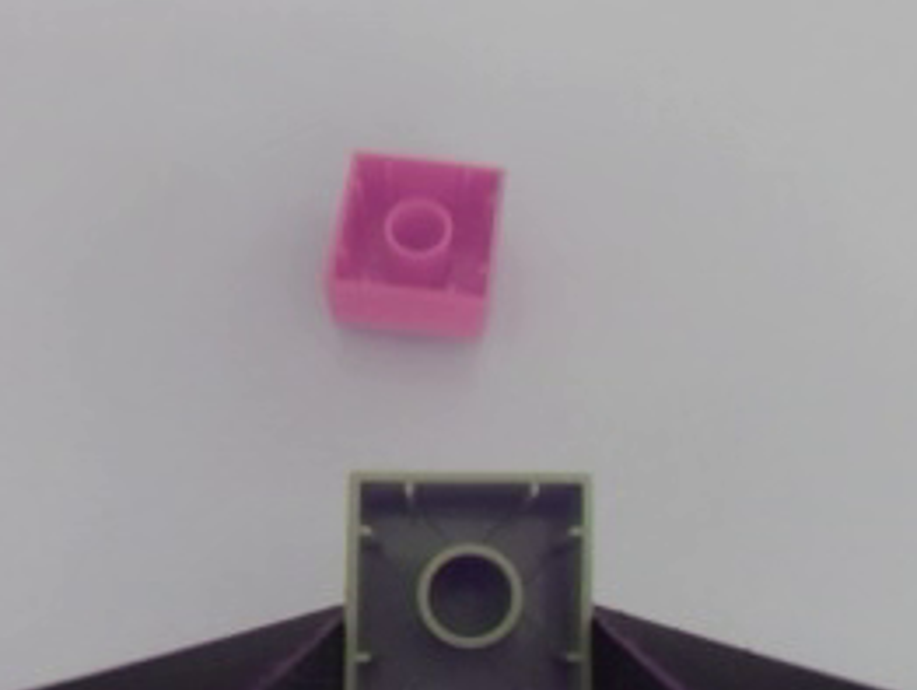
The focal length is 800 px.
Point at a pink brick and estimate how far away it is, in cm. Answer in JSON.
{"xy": [414, 246], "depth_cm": 15.9}
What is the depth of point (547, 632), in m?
0.098
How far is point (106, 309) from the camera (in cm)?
16.4
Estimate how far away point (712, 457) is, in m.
0.164
